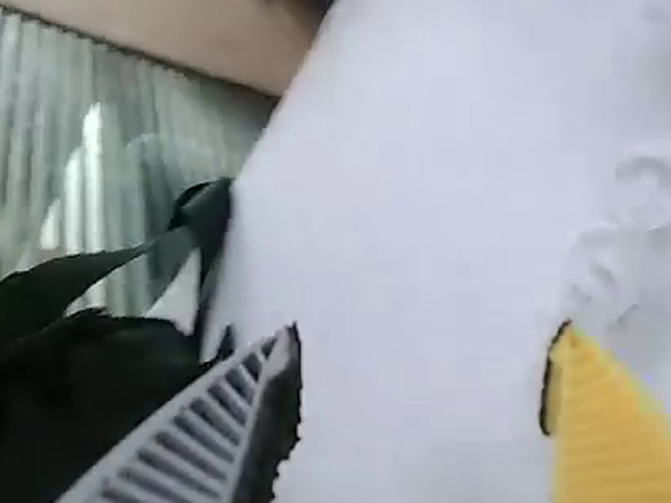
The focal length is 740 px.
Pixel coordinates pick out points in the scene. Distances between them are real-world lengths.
I'm wondering how far the spot at pixel (252, 271) is from the spot at pixel (650, 390).
0.219 m

I'm wondering how far the spot at pixel (597, 328) is from the spot at pixel (416, 310).
0.077 m

I'm wondering how far the spot at pixel (536, 226) is from the spot at pixel (233, 231).
0.199 m

Where along the depth axis is the spot at pixel (341, 83), counting from the camera?
0.357 m

In this image, which is closer: the spot at pixel (536, 226) or the spot at pixel (650, 390)?
The spot at pixel (650, 390)

does the camera sit more than 0.2 m from the spot at pixel (416, 310)
Yep

